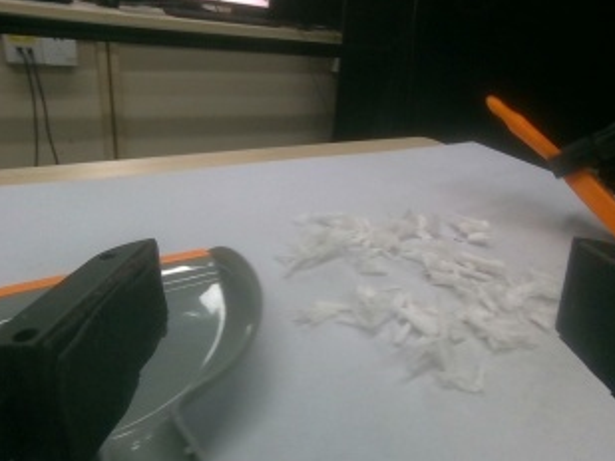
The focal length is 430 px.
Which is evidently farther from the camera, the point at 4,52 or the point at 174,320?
the point at 4,52

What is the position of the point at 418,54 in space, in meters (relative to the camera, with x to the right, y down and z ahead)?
(0.336, -0.532, 1.285)

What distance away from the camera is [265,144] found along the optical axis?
173.2cm

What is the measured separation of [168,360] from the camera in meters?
0.218

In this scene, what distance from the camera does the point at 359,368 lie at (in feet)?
0.758

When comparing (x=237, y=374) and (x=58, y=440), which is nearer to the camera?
(x=58, y=440)

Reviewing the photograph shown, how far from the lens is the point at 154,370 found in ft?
0.697

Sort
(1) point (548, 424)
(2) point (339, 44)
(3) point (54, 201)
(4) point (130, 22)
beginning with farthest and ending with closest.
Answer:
(2) point (339, 44) → (4) point (130, 22) → (3) point (54, 201) → (1) point (548, 424)

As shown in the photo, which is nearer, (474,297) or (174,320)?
(174,320)

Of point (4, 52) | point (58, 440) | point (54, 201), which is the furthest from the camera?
point (4, 52)

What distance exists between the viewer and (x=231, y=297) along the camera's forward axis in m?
0.264

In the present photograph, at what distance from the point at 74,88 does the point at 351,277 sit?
127.8 centimetres

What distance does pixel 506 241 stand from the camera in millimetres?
394

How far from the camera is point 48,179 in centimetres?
44.1

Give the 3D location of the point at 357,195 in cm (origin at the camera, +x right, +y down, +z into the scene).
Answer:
(5.2, -3.6, 44.6)

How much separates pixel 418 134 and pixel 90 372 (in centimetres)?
135.2

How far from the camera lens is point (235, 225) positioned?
1.175ft

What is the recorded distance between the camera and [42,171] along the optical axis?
0.452 m

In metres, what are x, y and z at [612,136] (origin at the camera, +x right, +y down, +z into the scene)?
(0.268, -0.083, 0.370)

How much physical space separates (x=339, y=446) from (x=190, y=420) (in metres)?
0.067

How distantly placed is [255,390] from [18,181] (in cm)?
36.0

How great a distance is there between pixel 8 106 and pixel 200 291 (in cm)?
124.8

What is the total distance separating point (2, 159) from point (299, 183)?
3.857 feet
